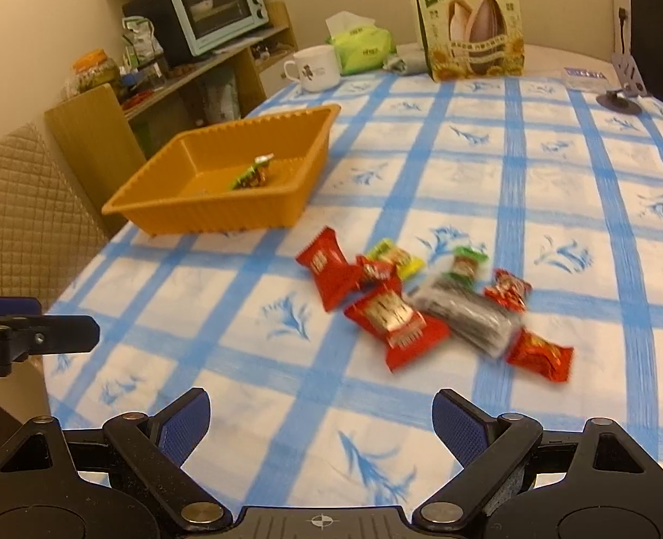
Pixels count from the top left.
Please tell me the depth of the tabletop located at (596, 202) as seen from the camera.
~37.3cm

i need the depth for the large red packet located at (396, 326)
~28.1cm

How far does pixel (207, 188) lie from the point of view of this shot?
~56.9cm

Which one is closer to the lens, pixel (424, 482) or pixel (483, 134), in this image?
Pixel (424, 482)

